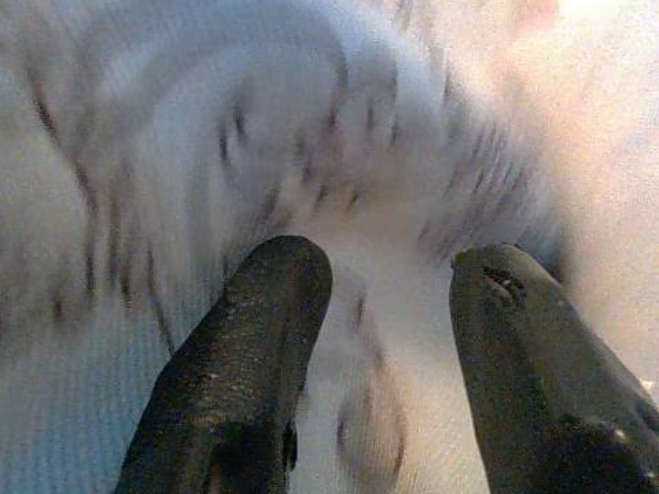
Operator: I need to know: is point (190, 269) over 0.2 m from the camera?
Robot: No
